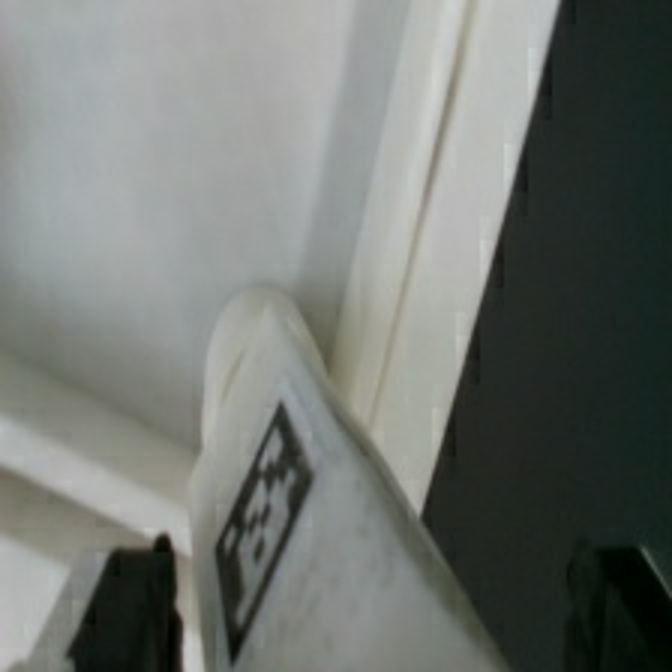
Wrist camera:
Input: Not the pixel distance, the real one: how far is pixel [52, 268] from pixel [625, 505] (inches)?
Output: 8.1 in.
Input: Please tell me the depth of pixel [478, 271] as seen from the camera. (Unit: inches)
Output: 5.2 in.
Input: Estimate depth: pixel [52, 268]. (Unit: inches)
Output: 5.2 in.
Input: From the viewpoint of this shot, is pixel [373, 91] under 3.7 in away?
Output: No.
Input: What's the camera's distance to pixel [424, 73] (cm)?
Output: 12.2 cm.
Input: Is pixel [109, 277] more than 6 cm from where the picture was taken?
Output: Yes.
